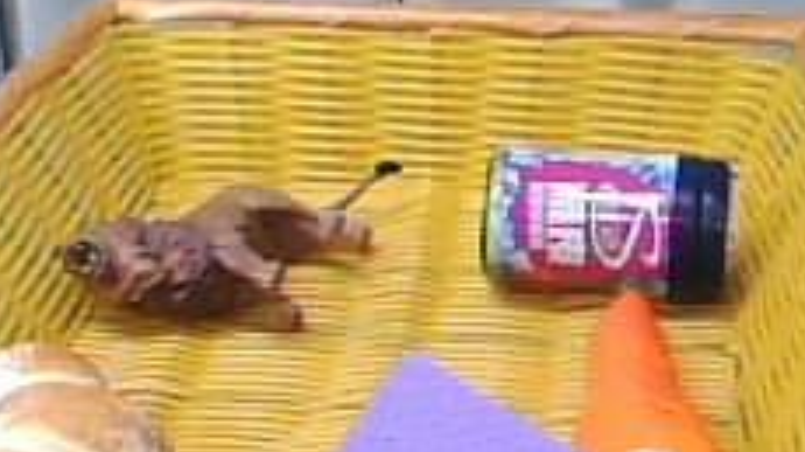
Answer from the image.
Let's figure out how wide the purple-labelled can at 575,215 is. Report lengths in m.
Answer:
0.045m
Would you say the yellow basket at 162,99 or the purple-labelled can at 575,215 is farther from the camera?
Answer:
The yellow basket
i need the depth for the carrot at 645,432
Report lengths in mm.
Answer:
435mm
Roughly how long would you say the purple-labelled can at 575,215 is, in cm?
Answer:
7.6cm
